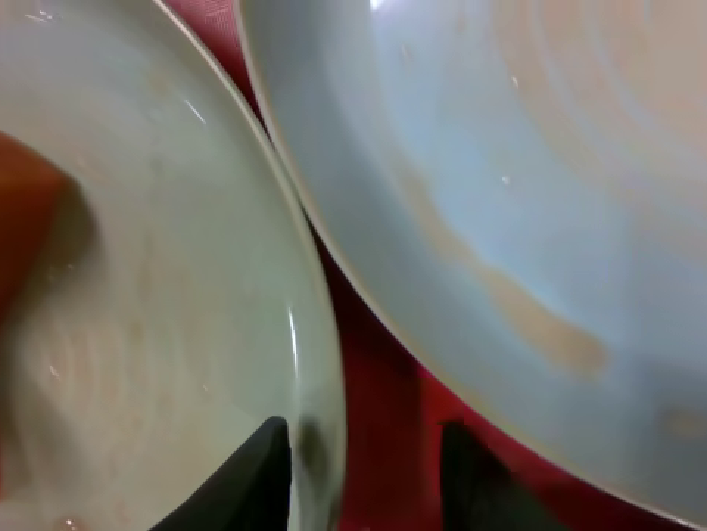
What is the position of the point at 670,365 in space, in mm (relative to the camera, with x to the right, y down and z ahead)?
(55, 17, 81)

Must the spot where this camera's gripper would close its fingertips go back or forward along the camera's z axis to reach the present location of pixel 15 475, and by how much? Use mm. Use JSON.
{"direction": "forward", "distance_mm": 25}

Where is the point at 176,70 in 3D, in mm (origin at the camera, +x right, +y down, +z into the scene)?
(-35, -38, 94)

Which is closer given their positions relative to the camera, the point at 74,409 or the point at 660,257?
the point at 660,257

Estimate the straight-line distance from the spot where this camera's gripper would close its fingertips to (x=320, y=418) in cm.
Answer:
1.0

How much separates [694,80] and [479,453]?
68mm

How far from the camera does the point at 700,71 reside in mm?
72

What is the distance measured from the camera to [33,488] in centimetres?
11.9

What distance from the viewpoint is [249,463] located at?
0.072m

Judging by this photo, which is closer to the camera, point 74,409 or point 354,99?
point 354,99

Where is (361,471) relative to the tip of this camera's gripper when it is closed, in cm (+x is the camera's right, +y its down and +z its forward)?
(0.0, 0.9, 0.7)

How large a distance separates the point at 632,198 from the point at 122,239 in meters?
0.099

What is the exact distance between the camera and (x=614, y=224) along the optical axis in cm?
8.0

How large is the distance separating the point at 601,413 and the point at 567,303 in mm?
20

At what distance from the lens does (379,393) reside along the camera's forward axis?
0.098 metres

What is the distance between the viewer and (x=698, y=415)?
0.262ft

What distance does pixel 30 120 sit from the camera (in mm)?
104

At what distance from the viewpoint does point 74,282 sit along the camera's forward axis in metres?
0.108

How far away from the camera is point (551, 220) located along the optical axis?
82 mm

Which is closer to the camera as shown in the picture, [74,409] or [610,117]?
[610,117]

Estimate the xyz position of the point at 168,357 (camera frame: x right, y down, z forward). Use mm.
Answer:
(-40, 20, 105)

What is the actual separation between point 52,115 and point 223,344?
61 millimetres

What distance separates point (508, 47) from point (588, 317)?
4.8 centimetres

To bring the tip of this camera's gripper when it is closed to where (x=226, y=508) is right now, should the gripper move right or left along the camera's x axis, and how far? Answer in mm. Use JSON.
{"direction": "left", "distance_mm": 18}
